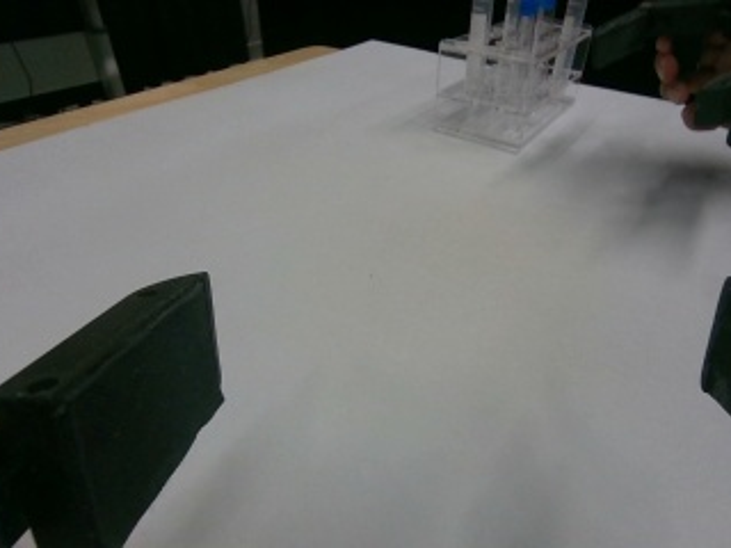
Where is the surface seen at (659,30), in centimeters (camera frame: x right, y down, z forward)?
(19.3, -16.1, 30.8)

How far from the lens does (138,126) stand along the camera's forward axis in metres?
0.42

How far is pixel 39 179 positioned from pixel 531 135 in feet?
1.21

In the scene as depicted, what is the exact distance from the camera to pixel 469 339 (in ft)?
0.74

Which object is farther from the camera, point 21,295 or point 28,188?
point 28,188

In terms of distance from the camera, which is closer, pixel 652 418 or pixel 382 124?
pixel 652 418

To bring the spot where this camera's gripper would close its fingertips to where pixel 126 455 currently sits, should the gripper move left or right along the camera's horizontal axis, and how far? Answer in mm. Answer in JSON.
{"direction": "left", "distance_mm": 52}

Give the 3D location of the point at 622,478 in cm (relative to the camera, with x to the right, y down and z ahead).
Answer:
(9.3, 7.4, 17.0)

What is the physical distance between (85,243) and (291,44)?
137.2 cm

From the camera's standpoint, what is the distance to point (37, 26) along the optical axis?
161.2 cm

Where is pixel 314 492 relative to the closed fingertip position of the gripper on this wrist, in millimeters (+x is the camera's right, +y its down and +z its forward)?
(-38, 66, 58)

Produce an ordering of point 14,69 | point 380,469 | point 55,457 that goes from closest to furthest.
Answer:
point 55,457 → point 380,469 → point 14,69

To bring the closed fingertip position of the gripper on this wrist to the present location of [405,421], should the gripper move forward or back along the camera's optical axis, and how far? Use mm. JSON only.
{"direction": "forward", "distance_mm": 80}

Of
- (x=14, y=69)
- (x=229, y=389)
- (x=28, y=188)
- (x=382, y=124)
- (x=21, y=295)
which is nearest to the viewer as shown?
(x=229, y=389)

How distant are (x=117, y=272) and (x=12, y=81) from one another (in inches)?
64.63

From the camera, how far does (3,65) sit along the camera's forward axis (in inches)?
59.05

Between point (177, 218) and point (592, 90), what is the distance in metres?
0.46

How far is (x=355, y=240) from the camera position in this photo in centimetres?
29.2

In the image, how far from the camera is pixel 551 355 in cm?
21.7

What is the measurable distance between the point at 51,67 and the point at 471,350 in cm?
180.8

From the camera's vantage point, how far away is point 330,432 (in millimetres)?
189

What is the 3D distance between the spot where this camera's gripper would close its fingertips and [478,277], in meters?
0.16

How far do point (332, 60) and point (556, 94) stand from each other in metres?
0.27

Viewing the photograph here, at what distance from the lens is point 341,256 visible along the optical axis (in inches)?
10.99

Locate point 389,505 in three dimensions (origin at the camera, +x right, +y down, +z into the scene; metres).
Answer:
(0.008, 0.078, 0.165)

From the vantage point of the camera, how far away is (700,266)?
27.1cm

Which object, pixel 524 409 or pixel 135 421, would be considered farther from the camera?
pixel 524 409
